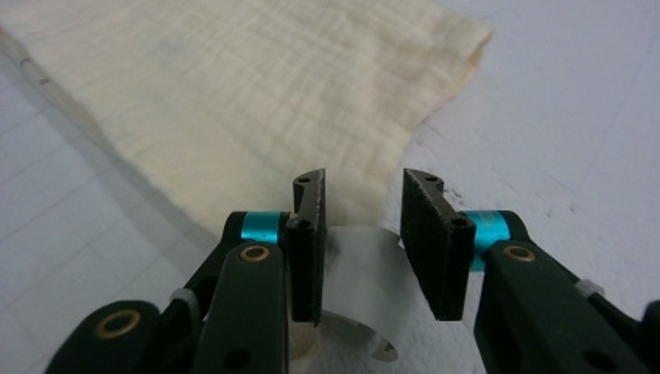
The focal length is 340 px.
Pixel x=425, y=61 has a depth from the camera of 13 centimetres.
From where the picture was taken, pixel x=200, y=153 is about 13 centimetres away.
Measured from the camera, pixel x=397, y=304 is 8 centimetres away.
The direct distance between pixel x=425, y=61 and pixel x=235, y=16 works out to 9 centimetres.
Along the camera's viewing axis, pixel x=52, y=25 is 15 centimetres out.
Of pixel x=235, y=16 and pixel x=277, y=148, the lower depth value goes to pixel x=277, y=148.
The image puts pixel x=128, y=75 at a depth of 14 centimetres.
